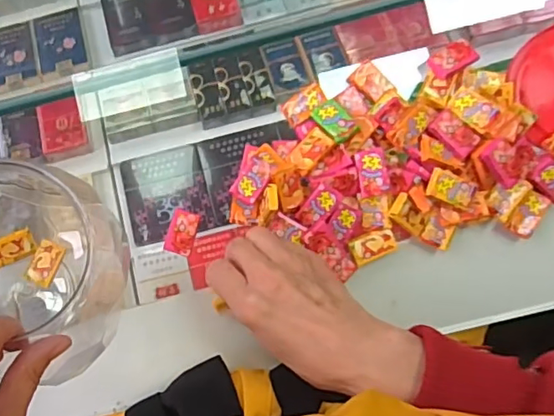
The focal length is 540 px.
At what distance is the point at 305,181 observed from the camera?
42.9 centimetres

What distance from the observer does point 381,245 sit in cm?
44.2

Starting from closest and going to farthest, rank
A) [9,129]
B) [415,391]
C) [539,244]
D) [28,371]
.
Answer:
1. [28,371]
2. [415,391]
3. [539,244]
4. [9,129]

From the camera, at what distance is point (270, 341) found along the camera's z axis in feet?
1.145

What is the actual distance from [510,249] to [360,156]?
0.145 m

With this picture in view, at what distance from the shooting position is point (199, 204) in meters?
0.590

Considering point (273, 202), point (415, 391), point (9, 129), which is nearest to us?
point (415, 391)

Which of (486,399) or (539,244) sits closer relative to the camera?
(486,399)

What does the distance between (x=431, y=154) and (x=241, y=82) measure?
0.920 feet

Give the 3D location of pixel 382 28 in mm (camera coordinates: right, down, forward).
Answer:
(117, -206, 660)

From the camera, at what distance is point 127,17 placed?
0.654 m

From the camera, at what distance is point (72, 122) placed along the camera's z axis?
0.606 m

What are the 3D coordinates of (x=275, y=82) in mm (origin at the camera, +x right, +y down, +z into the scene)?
(-5, -145, 639)

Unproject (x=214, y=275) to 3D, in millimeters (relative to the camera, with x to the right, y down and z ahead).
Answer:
(-44, 48, 372)

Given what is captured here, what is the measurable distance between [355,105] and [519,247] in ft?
0.564

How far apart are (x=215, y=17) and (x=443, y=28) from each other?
262mm

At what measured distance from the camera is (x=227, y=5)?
0.671 m

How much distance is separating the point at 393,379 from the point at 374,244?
13.0 cm

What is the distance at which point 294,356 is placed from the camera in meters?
0.346

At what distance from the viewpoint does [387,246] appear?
44.3cm

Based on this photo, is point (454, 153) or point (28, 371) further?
point (454, 153)

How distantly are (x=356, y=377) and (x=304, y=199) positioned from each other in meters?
0.145

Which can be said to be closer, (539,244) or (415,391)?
(415,391)
